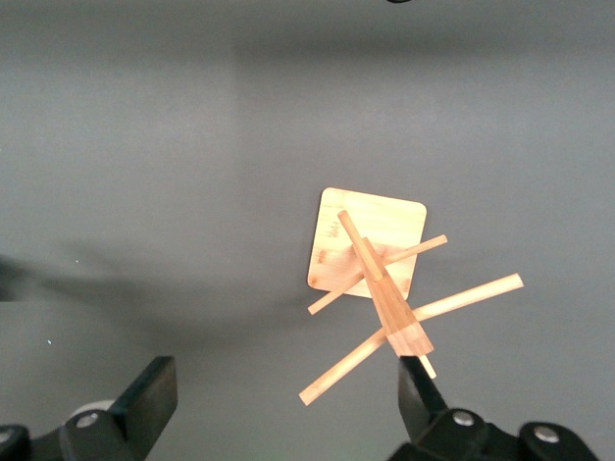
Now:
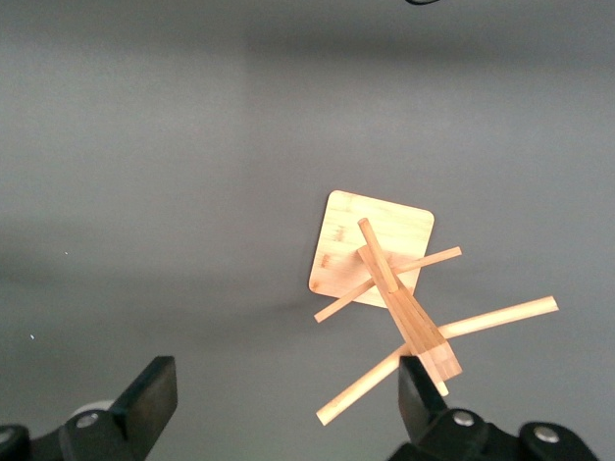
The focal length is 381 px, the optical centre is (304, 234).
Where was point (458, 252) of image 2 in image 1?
[444, 240]
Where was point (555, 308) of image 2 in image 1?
[520, 285]
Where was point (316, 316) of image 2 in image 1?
[309, 309]
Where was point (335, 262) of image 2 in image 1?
[332, 257]
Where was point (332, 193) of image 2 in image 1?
[324, 191]
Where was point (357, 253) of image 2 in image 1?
[352, 247]
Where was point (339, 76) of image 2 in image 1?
[326, 77]
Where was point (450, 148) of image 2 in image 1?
[439, 140]
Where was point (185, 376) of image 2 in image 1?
[194, 374]
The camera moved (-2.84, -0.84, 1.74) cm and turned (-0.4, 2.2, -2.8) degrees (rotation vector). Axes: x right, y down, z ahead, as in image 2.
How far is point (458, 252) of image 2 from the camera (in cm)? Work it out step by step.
In image 1: (444, 240)
Lens distortion: small
With the camera's turn undone = (444, 240) rotated by (0.4, -2.2, 2.8) degrees = (427, 244)
Disparity in x = 427 - 458 = -31 px
Pixels from centre = 427 - 304 = 123 px
Depth = (focal length * move right - pixels from centre * move ahead) / disparity = (381 * (-2.84) - 123 * 1.74) / (-31) = (-1082.04 - 214.02) / (-31) = -1296.06 / (-31) = 41.8 cm
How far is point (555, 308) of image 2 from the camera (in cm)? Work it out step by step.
In image 1: (520, 285)
Lens distortion: small
With the camera's turn undone = (520, 285) rotated by (0.4, -2.2, 2.8) degrees = (498, 291)
Disparity in x = 498 - 555 = -57 px
Pixels from centre = 498 - 304 = 194 px
Depth = (focal length * move right - pixels from centre * move ahead) / disparity = (381 * (-2.84) - 194 * 1.74) / (-57) = (-1082.04 - 337.56) / (-57) = -1419.6 / (-57) = 24.9 cm
